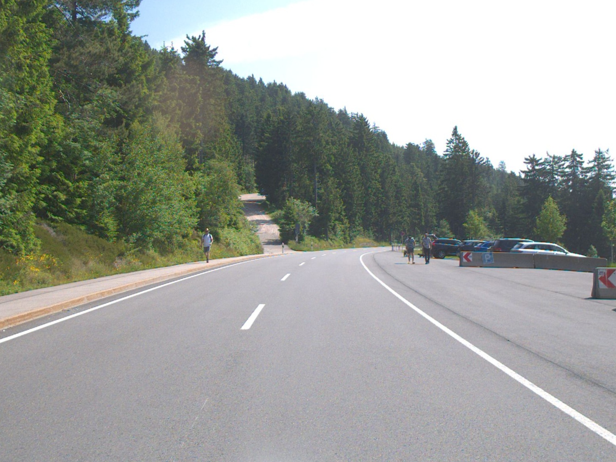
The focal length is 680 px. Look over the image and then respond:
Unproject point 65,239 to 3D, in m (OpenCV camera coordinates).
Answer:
(-9.69, 0.32, 27.02)

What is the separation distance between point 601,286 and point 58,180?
21.7 m

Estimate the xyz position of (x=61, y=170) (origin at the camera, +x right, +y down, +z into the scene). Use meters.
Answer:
(-10.95, -2.57, 29.96)

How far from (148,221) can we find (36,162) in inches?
387

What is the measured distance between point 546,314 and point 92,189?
864 inches

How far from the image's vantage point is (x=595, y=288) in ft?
61.4

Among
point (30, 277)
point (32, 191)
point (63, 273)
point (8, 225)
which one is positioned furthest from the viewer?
point (32, 191)

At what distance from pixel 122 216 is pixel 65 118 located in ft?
18.5

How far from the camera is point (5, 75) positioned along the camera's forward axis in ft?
67.0

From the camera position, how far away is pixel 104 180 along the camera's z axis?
31.1m

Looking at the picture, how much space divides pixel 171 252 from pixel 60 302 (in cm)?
2490

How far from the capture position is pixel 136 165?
33053 millimetres

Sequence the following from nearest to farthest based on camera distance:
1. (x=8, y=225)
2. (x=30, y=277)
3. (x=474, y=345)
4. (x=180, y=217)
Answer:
(x=474, y=345) < (x=30, y=277) < (x=8, y=225) < (x=180, y=217)

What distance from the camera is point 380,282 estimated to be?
22.9 meters

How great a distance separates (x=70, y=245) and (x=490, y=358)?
2112 cm

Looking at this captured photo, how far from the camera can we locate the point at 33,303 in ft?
44.6

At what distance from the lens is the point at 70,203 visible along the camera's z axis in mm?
29482

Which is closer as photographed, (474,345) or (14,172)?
(474,345)

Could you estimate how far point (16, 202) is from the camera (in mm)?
21469

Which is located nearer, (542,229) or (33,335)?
(33,335)

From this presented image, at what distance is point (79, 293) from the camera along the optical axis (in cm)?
1589

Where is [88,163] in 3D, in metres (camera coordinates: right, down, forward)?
(-10.13, -2.98, 31.22)

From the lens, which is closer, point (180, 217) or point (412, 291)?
point (412, 291)
